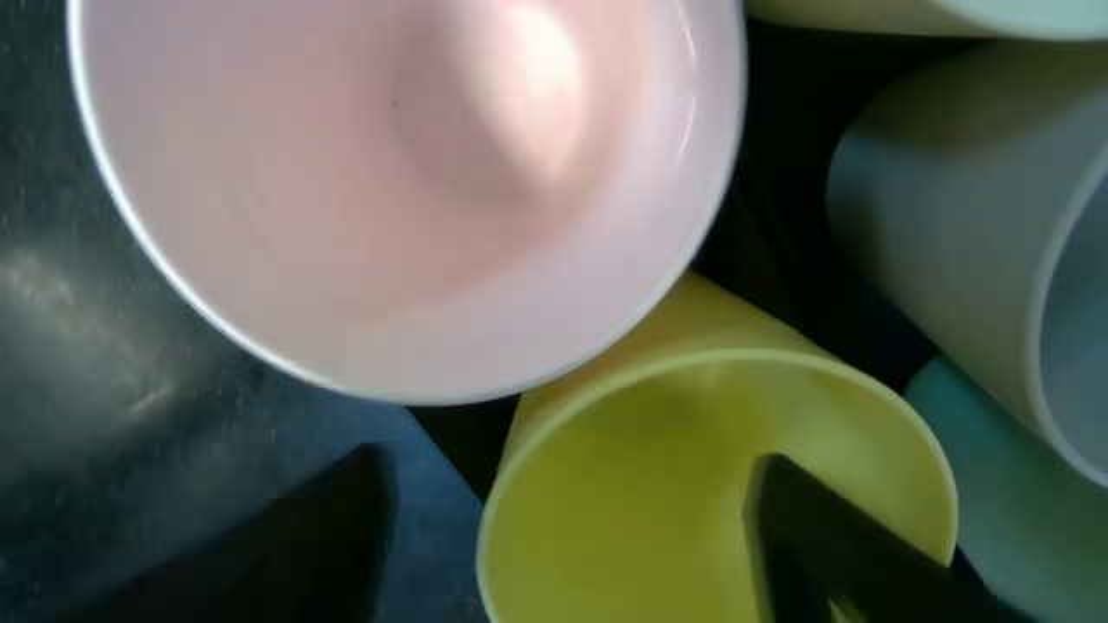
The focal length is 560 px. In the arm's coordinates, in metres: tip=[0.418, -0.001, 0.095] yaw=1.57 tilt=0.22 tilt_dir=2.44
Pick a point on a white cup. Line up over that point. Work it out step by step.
White cup: pixel (966, 189)
Spot straight below the gripper: (522, 359)
Error right in the image ≈ 0.071 m
Error up in the image ≈ 0.055 m
Image right, in the arm's axes = (cos(yaw), sin(yaw)) = (cos(1.57), sin(1.57)) = (0.001, 1.000)
Image up, in the arm's axes = (-sin(yaw), cos(yaw)) = (-1.000, 0.001)
Move = error right × image right + error up × image up = 0.071 × (0.001, 1.000) + 0.055 × (-1.000, 0.001) = (-0.055, 0.071) m
Target = tip + move = (0.418, -0.001) + (-0.055, 0.071) = (0.363, 0.070) m
Length of the move = √((-0.055)² + 0.071²) = 0.090 m
Lined up already (within 0.02 m)? 0.090 ≥ 0.02, so no
